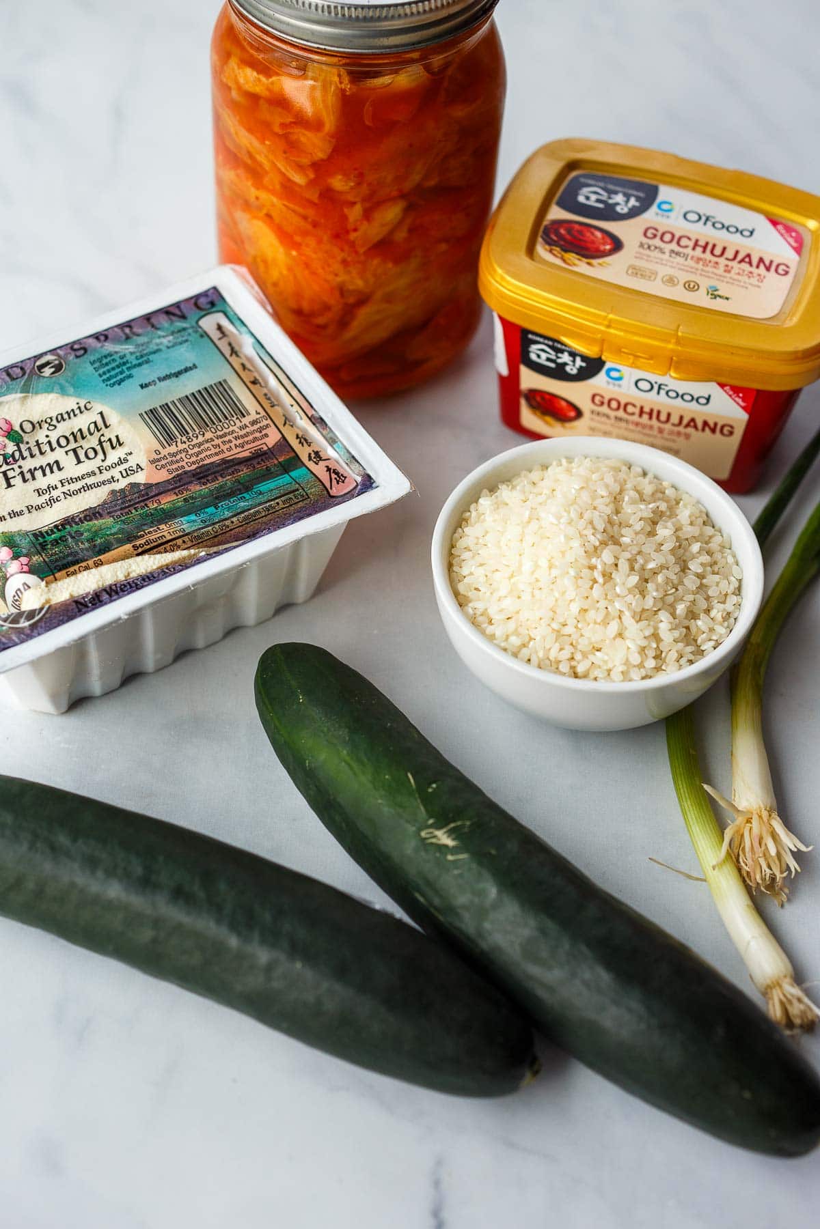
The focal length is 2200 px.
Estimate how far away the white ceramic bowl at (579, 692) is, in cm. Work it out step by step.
Edge pixels: (432, 584), (764, 584)
Actual span ≈ 9.1 cm
Span in pixels = 764 - 432 = 332 px
Distance from the camera = focal length * actual span / span in pixels = 2200 * 9.1 / 332 = 60.3 cm
